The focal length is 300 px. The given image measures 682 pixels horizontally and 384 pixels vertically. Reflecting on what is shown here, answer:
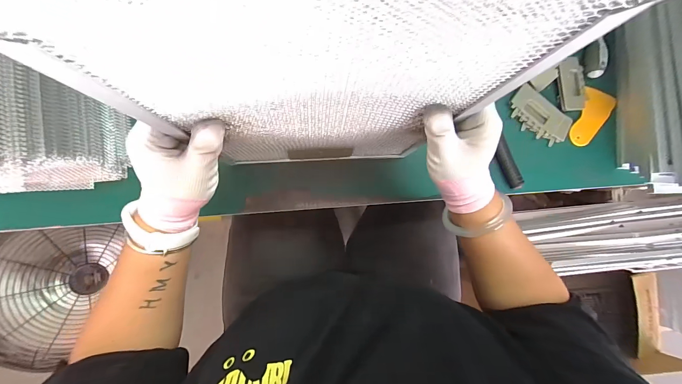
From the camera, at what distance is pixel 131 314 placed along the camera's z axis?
30.3 centimetres

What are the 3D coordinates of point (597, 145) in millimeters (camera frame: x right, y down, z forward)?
(423, -77, 499)

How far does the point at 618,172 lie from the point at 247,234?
2.108ft

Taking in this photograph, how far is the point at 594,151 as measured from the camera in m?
0.498

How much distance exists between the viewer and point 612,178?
1.603ft

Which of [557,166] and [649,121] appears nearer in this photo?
[649,121]

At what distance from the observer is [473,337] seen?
0.935 ft

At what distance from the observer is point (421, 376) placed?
0.783ft

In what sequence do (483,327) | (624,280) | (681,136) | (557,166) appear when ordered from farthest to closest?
(624,280) > (557,166) > (681,136) > (483,327)

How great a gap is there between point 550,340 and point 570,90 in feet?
1.325

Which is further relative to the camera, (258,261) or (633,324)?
(633,324)

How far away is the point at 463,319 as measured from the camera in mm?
316

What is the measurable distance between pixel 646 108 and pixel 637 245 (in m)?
0.445

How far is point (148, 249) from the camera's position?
0.927 feet

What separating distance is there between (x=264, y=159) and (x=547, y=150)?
45.0 cm

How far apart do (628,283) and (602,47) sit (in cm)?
74.7

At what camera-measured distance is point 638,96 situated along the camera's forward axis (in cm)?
44.5

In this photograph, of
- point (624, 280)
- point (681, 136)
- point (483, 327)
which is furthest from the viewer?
point (624, 280)

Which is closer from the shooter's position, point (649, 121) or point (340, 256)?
point (649, 121)

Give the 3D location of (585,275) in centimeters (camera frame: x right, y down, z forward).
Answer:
(76.2, 25.9, 94.1)

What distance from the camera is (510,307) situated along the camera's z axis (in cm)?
34.8

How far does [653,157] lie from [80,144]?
2.403ft

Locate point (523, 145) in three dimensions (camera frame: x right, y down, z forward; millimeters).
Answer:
(298, -75, 494)
